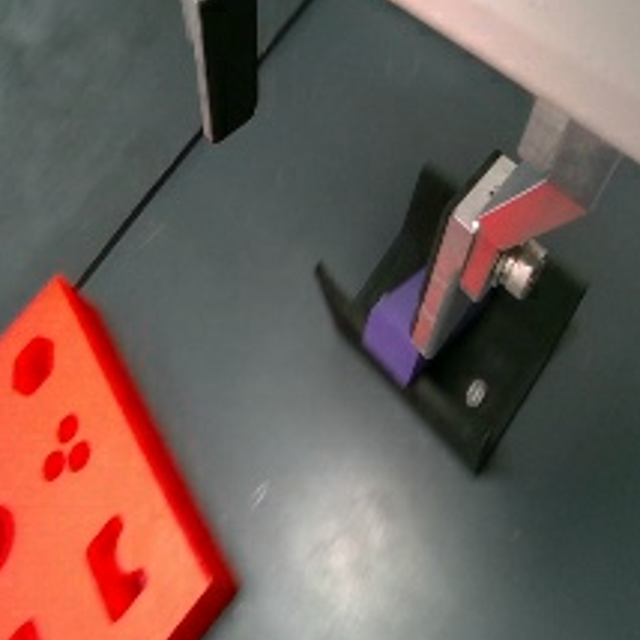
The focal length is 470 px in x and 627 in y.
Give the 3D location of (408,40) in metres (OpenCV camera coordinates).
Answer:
(0.079, -0.189, 0.421)

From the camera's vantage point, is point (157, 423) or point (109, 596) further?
point (157, 423)

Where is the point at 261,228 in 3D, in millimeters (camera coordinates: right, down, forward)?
(-50, -58, 394)

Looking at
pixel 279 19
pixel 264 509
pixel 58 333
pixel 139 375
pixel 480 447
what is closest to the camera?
pixel 480 447

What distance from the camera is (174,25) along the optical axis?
16.23 inches

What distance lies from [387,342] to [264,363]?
123mm

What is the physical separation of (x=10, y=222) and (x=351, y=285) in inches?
11.66

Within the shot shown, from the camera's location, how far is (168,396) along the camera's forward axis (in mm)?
364

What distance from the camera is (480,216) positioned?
0.11 meters

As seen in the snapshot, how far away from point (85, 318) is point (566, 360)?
1.145 ft

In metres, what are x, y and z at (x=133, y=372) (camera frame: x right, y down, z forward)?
(-0.154, 0.032, 0.378)

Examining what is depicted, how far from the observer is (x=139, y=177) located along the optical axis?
16.57 inches

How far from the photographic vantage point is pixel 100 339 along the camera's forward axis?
0.37 metres

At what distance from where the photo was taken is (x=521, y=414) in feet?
1.00

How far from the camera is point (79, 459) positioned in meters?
0.32

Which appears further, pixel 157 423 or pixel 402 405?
pixel 157 423

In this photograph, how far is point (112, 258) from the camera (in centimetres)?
42.1

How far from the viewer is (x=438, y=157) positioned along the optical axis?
377 mm

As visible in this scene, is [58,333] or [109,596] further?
[58,333]

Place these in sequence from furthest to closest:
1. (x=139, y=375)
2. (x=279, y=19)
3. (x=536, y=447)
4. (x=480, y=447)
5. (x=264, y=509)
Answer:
(x=279, y=19)
(x=139, y=375)
(x=264, y=509)
(x=536, y=447)
(x=480, y=447)

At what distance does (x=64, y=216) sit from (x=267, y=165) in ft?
0.61

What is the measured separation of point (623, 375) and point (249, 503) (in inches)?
9.74

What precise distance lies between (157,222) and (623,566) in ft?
1.28
